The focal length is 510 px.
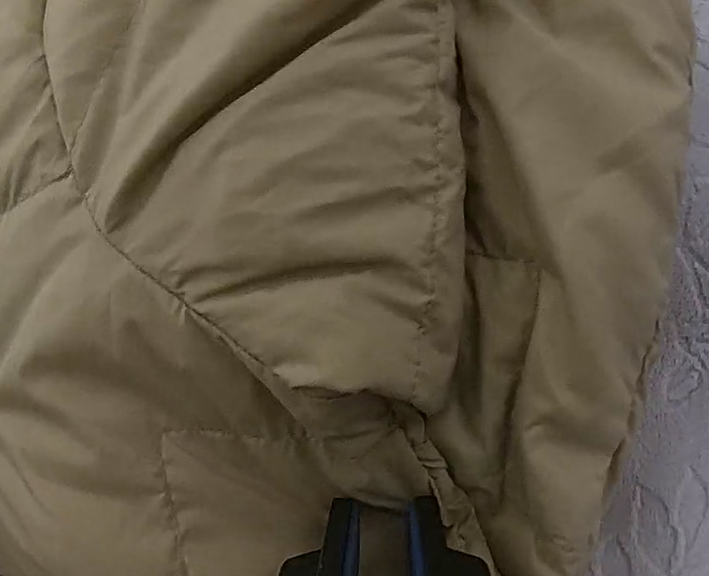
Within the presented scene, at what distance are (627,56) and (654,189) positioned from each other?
26 mm

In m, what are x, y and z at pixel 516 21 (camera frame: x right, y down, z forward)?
(0.029, -0.053, 0.084)

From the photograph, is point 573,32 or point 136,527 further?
point 136,527

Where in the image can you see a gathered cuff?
(435,464)

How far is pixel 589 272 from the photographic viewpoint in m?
0.079

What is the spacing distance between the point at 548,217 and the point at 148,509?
107mm

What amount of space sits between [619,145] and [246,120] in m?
0.068

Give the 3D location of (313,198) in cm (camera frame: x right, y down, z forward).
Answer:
(-0.7, -1.6, 8.7)

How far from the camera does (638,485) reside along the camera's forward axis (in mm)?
119

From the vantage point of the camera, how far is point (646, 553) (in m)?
0.113

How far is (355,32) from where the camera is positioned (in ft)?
0.283

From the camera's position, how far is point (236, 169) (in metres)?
0.091

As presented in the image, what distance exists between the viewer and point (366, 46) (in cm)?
8.6

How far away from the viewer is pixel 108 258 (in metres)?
0.103

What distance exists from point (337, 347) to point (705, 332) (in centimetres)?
11.1

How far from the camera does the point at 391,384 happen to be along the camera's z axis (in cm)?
8.5

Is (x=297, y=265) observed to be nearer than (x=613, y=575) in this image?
Yes
